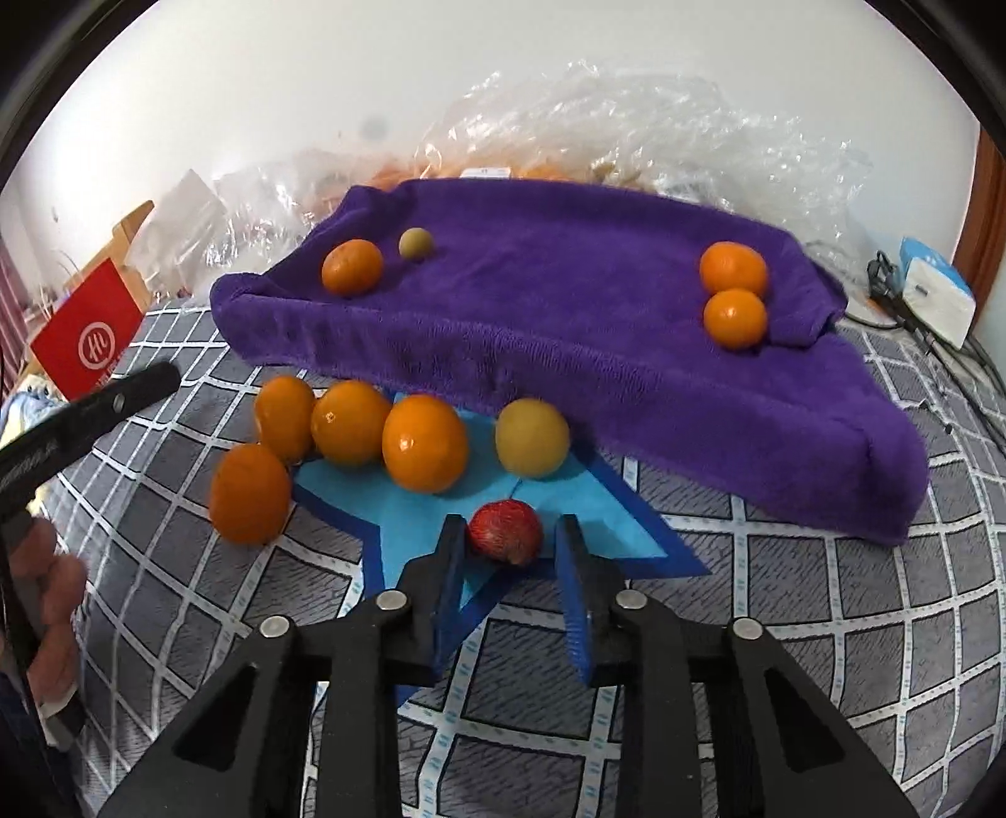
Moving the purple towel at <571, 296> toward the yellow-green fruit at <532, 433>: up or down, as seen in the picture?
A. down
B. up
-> A.
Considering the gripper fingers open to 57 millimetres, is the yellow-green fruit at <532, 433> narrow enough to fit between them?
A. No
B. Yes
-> B.
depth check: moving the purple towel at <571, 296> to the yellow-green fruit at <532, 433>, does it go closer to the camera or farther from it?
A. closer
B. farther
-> A.
